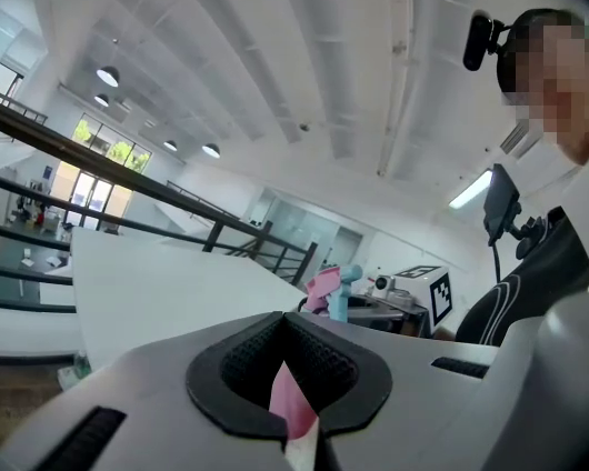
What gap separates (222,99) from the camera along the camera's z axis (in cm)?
368.9

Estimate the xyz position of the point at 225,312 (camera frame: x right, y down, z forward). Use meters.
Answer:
(-0.245, 0.281, 0.543)

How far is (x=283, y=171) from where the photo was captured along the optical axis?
5134 millimetres

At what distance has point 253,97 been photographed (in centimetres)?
354.2

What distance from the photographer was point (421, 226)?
368.9cm

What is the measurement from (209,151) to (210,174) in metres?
1.997

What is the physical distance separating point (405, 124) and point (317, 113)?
2.034m

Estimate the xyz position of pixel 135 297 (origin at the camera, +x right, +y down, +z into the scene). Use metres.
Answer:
(-0.436, 0.176, 0.333)

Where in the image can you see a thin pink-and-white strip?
(292,409)

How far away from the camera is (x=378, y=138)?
3.281 metres

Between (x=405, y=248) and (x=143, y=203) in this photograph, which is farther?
(x=143, y=203)

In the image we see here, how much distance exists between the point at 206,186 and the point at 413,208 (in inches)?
275.52

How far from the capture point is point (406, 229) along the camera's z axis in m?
3.809

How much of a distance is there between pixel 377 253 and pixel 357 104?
129.65 inches

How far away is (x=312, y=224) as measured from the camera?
21.685 ft

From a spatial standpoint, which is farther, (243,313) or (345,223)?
(345,223)

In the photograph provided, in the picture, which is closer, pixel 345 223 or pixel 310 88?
pixel 310 88

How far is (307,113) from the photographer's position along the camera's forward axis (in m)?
3.588
